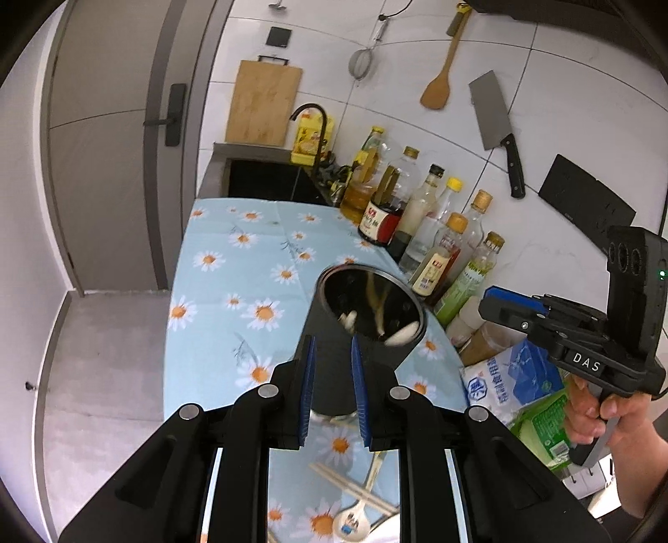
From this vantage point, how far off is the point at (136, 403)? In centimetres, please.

82.0 centimetres.

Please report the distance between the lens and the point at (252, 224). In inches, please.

22.1 inches.

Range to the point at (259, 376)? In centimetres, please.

30.0 centimetres.

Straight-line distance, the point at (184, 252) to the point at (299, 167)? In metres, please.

0.732 metres.

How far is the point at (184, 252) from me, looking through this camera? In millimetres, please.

427 millimetres.

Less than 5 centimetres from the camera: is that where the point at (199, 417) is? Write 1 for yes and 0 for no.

0

